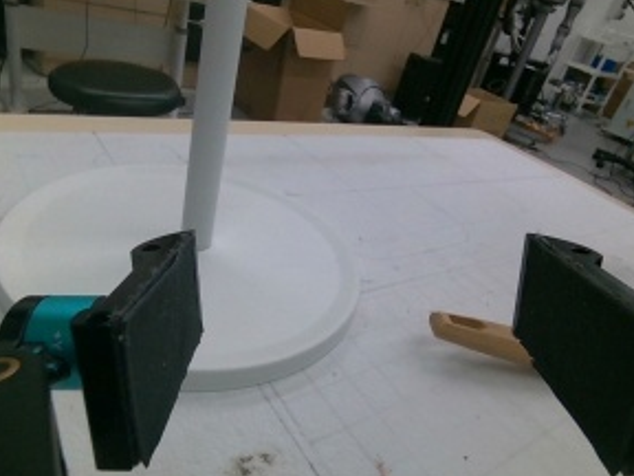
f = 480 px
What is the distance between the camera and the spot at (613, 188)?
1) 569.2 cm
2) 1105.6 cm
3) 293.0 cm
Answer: 3
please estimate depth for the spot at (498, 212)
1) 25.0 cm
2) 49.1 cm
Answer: 2
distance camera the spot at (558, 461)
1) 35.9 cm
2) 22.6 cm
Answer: 2
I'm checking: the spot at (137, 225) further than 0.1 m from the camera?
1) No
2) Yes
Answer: 2
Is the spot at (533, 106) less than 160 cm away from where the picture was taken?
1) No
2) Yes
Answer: 1
